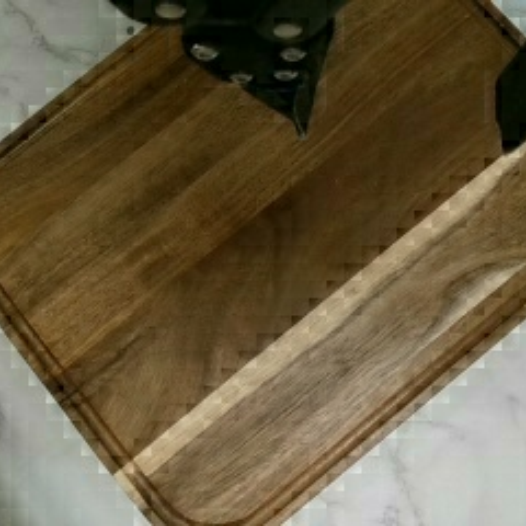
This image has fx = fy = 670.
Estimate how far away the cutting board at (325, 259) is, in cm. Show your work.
True size ≈ 31.1 cm
Opposite edges: (141, 35), (434, 392)
Size in the image = √((434 - 141)² + (392 - 35)²) = 462 px
Distance = focal length · true size / size in the image = 670 · 31.1 / 462 = 45.1 cm
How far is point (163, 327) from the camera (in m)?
0.438
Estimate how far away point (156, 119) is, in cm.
45.9
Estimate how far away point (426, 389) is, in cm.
42.8
